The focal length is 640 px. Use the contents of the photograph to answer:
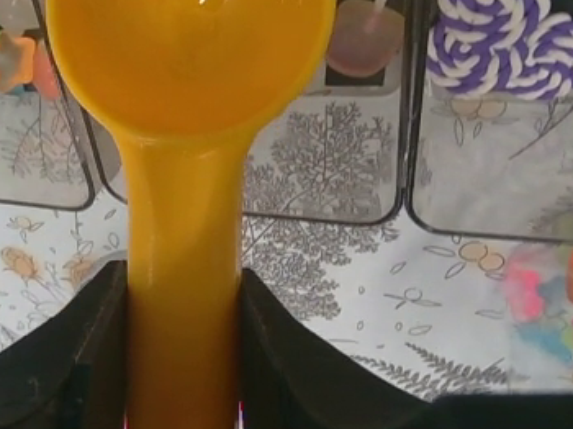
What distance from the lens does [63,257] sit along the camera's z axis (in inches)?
11.29

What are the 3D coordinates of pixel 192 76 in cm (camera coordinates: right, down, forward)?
(-1.8, -2.6, 11.9)

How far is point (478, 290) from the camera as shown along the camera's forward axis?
0.832 ft

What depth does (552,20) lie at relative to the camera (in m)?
0.175

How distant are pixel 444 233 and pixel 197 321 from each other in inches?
5.52

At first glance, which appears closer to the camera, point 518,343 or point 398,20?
point 398,20

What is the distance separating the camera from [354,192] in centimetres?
23.3

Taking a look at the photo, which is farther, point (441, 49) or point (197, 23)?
point (441, 49)

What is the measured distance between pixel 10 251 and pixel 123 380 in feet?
0.661

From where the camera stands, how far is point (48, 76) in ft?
0.694

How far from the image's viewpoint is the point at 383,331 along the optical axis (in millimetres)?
279

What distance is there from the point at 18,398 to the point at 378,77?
0.157 m

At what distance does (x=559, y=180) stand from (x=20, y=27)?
7.07 inches

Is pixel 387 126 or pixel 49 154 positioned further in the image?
pixel 49 154

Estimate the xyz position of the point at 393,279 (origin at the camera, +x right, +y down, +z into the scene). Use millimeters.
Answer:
(40, 25, 258)

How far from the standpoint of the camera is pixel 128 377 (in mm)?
121

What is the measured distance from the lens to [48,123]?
0.776ft

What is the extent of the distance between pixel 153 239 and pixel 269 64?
0.038 metres

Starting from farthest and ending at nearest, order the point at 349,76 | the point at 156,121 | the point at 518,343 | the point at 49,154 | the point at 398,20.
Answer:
the point at 518,343, the point at 49,154, the point at 349,76, the point at 398,20, the point at 156,121

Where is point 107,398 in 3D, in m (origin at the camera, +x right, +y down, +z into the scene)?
(-0.027, 0.028, 0.096)

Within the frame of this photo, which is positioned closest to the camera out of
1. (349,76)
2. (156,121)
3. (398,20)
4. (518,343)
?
(156,121)

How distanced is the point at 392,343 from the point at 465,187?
3.44 inches

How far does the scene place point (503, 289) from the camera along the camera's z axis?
9.86 inches
